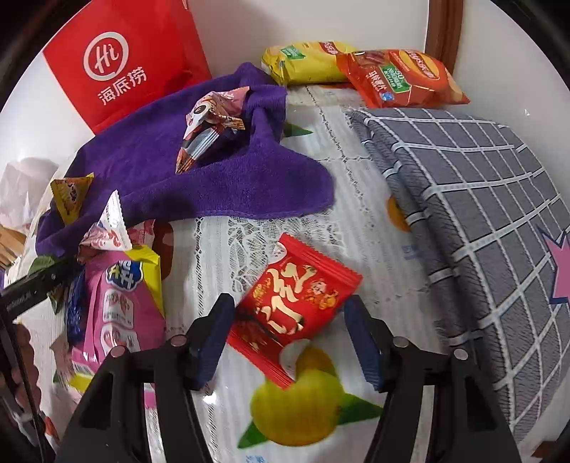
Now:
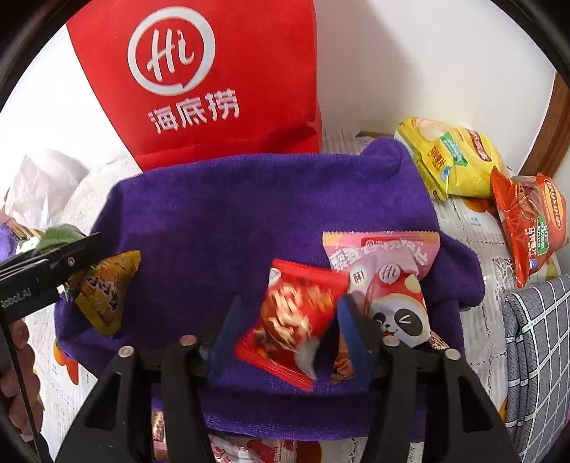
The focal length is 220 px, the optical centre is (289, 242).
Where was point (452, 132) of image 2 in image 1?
[297, 44]
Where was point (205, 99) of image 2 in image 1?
[127, 76]
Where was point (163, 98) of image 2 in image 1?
[105, 82]
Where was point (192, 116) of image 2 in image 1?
[122, 88]
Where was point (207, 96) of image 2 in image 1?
[128, 74]
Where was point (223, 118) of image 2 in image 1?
[139, 83]
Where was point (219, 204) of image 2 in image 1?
[141, 133]
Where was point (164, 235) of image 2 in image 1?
[109, 161]
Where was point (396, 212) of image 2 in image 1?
hidden
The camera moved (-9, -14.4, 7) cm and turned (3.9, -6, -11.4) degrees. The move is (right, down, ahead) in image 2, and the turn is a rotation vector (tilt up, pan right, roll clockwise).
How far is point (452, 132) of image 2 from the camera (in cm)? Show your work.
In image 1: (297, 44)
Lens distortion: too large to triangulate
Estimated depth: about 17.3 cm
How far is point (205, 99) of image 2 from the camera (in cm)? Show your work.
In image 1: (127, 76)
Lens distortion: too large to triangulate
Estimated depth: about 14.6 cm
